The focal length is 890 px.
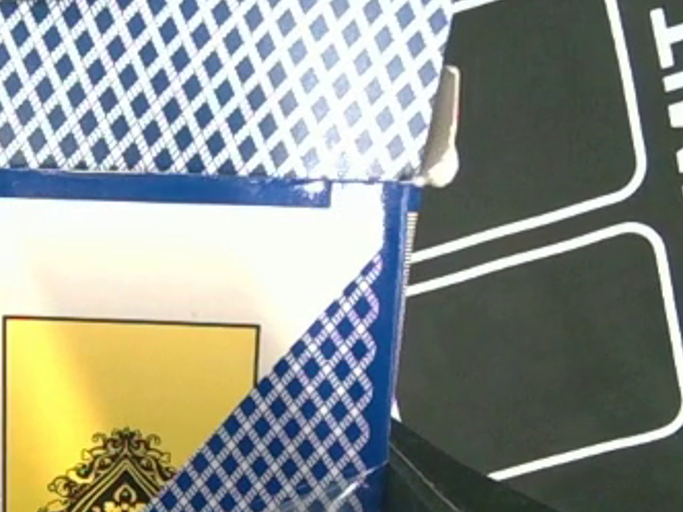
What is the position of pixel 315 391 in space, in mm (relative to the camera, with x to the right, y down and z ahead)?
(-3, 17, 110)

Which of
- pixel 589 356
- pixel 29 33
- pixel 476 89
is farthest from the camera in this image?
pixel 589 356

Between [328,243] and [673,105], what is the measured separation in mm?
216

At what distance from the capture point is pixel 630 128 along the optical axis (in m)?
0.29

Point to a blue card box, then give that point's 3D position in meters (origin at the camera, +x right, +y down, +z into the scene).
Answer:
(136, 473), at (-0.025, 0.027, 0.107)

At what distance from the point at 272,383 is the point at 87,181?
0.03 meters

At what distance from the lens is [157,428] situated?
10.7 centimetres

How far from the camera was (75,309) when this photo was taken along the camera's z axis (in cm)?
10.3

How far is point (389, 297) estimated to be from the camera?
11.0 centimetres

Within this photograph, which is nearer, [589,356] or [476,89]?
[476,89]

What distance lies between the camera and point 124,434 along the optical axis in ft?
0.35

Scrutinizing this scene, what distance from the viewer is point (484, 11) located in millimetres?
280

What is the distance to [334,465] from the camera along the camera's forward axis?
4.39 inches

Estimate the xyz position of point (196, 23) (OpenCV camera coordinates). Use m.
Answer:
(-0.017, -0.027, 0.105)

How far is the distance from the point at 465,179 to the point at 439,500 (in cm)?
19.2

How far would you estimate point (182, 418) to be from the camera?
0.11 metres

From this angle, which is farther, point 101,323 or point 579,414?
point 579,414

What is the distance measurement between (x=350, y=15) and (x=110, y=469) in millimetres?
62
